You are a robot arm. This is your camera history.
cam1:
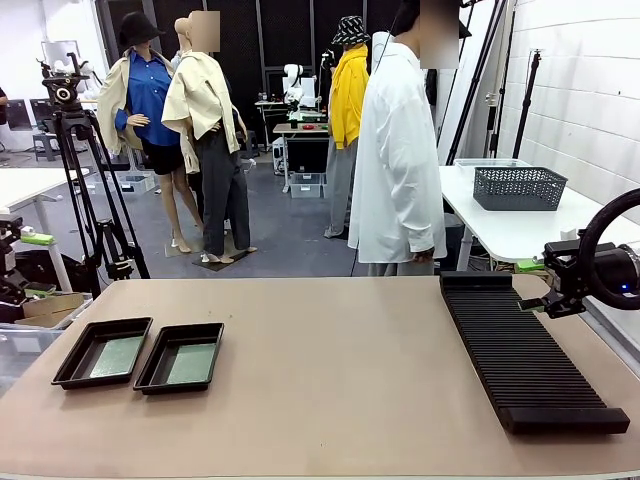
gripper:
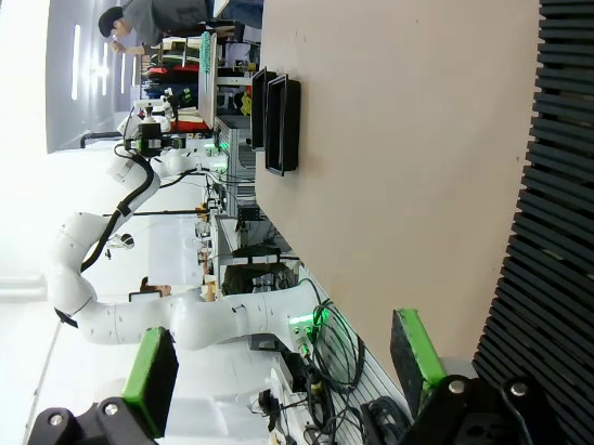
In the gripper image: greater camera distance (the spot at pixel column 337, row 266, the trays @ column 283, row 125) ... the trays @ column 283, row 125
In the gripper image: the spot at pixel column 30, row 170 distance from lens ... 357 centimeters
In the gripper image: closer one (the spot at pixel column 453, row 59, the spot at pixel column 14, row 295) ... the spot at pixel column 453, row 59
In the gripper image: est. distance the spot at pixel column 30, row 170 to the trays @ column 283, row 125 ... 406 centimeters
